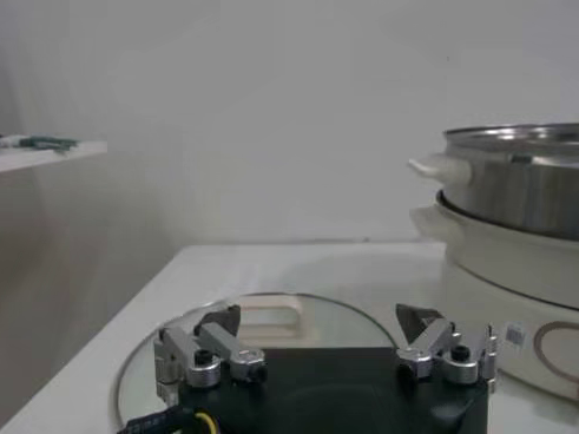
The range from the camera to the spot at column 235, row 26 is 65.9 cm.
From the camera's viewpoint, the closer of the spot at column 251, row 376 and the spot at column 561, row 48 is the spot at column 251, row 376.
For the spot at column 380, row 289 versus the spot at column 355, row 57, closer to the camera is the spot at column 380, row 289.
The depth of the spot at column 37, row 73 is 70.8 cm.
